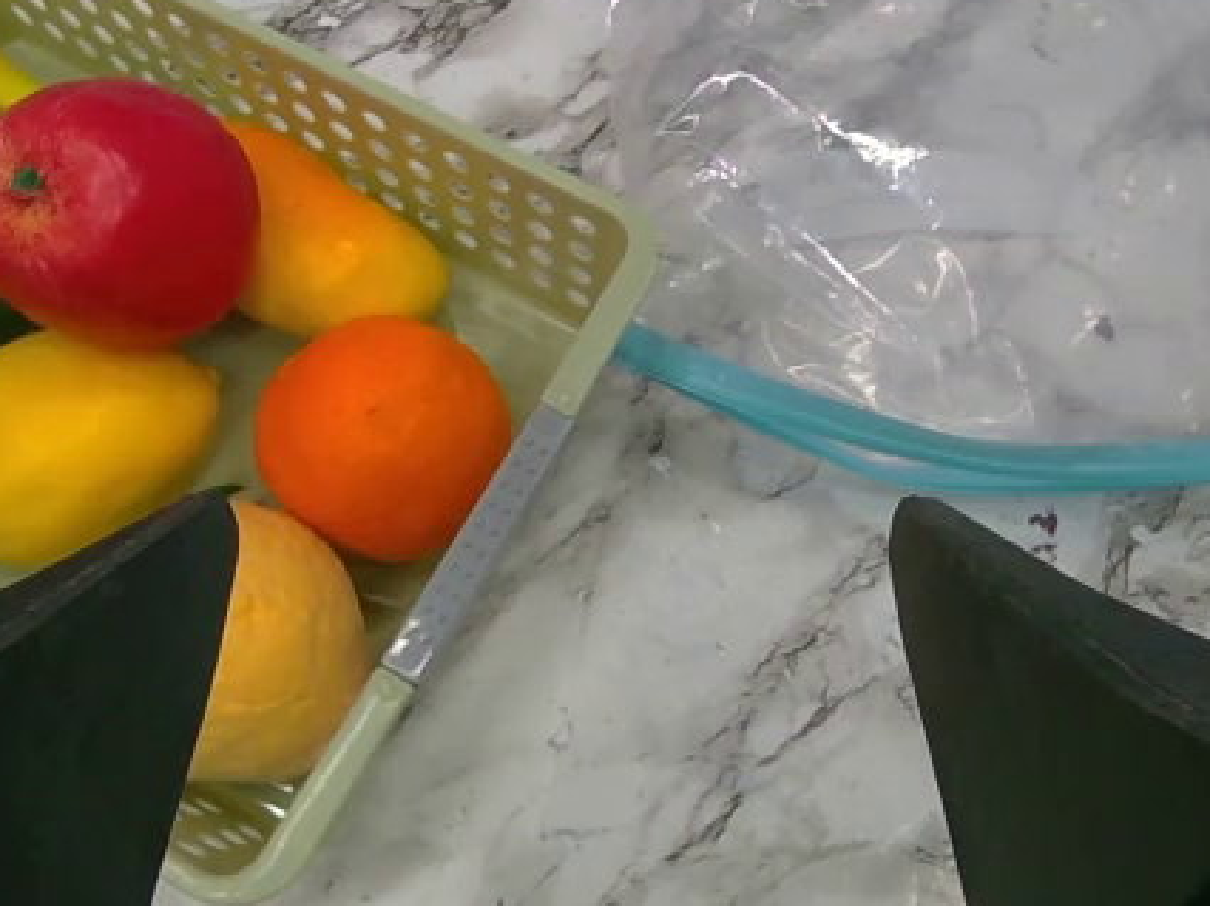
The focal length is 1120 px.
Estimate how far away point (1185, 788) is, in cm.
7.4
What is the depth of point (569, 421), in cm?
29.8
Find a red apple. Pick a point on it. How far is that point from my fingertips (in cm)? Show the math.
Where the fingertips would meet: pixel (560, 521), depth ≈ 14.9 cm
Red apple: pixel (106, 197), depth ≈ 28.3 cm
Ahead = object depth - fingertip depth = 28.3 - 14.9 = 13.4 cm
Right of the fingertips ≈ -12.2 cm
Down from the fingertips ≈ -6.6 cm
Total distance = √(ahead² + right² + down²) = √(13.4² + (-12.2)² + (-6.6)²) = 19.3 cm
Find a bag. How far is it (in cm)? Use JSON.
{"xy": [947, 154], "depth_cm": 43.0}
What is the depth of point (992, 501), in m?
0.380
